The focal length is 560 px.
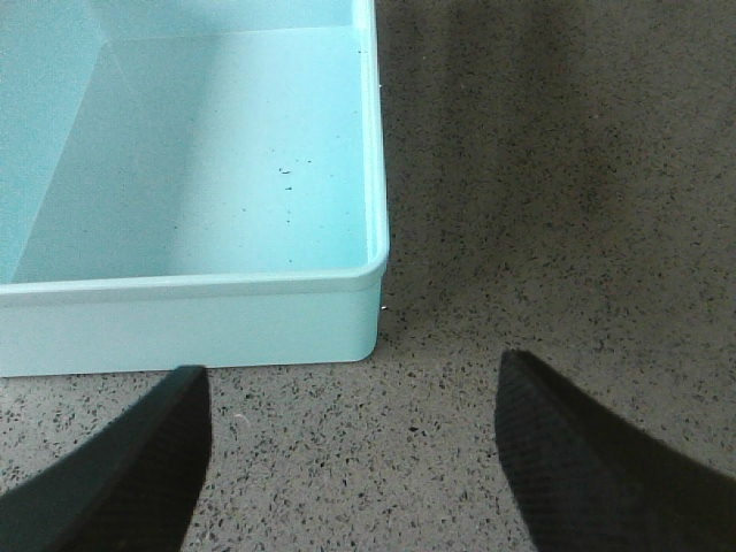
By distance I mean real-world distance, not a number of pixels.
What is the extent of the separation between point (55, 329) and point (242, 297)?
91 millimetres

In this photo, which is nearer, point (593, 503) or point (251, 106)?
point (593, 503)

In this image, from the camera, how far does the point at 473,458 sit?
10.68 inches

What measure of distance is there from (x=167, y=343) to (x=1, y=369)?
0.099 meters

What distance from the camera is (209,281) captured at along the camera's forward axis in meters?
0.216

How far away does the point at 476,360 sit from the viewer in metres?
0.299

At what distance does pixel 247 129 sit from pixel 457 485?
0.275m

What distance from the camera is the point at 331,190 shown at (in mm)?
370

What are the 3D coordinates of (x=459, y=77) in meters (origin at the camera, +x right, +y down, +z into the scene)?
(0.069, -0.131, 0.430)

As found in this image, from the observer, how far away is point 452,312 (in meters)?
0.316

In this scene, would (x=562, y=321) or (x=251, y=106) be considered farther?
(x=251, y=106)

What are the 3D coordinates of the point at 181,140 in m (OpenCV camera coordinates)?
(-0.134, -0.078, 0.404)

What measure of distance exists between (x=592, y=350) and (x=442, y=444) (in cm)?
9.5

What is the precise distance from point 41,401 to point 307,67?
293 millimetres

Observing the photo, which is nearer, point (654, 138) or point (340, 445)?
point (340, 445)

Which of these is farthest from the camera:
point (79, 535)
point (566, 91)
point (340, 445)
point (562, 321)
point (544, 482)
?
point (566, 91)

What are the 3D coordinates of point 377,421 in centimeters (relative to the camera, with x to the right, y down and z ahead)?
(0.4, 8.6, 28.4)

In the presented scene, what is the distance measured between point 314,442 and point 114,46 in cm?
37.6

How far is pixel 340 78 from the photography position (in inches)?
17.04

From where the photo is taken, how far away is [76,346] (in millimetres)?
269

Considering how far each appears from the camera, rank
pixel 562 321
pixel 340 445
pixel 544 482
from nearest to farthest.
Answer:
1. pixel 544 482
2. pixel 340 445
3. pixel 562 321

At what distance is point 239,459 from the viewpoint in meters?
0.277

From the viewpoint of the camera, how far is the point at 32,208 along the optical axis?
1.222 feet
